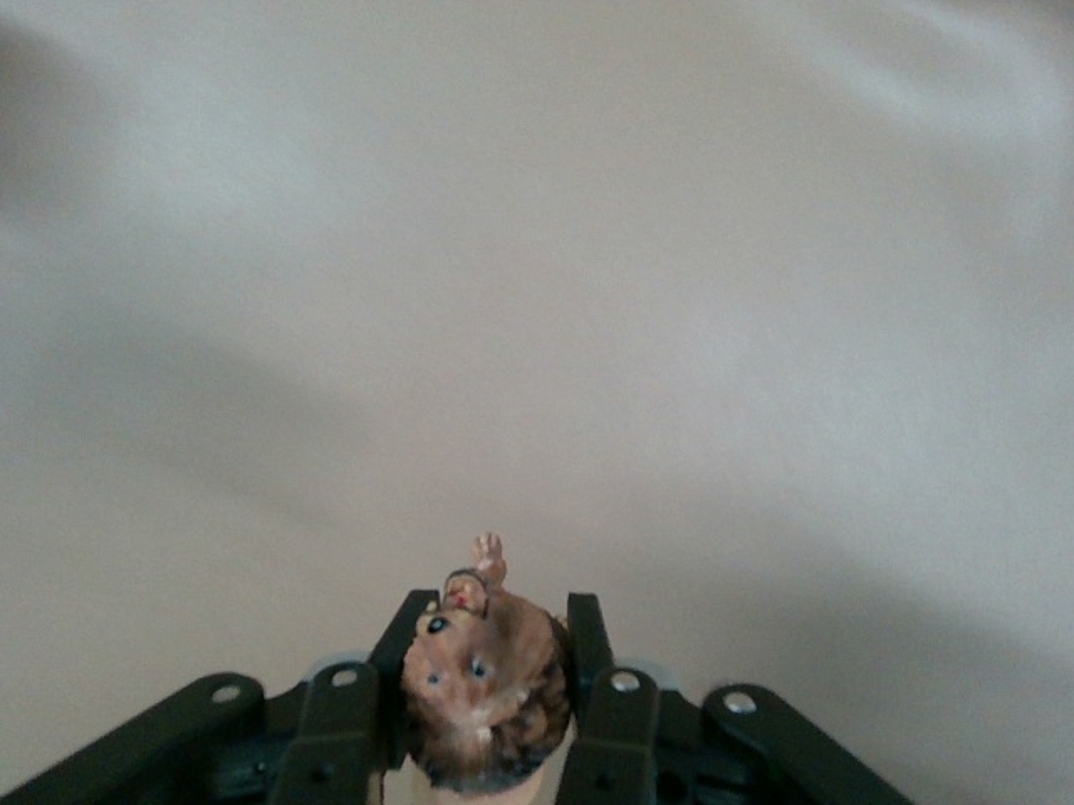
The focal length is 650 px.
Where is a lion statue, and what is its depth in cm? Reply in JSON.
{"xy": [484, 685], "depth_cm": 10.8}
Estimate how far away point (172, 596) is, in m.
0.450
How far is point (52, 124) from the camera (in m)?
0.405
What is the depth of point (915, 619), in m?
0.477
